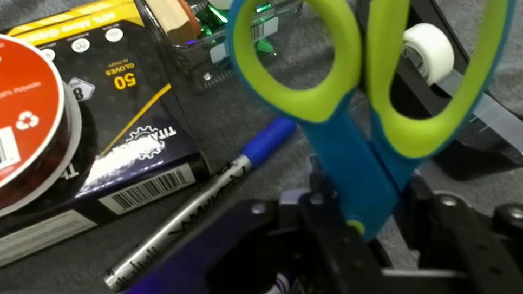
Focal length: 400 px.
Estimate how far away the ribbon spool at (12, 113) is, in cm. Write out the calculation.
Actual size ≈ 9.3 cm
Opposite edges: (12, 38), (12, 211)
Size in the image = 211 - 38 = 173 px
Distance from the camera = focal length * actual size / size in the image = 400 * 9.3 / 173 = 21.5 cm
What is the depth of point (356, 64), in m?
0.115
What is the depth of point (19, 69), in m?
0.209
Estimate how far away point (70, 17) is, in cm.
26.0
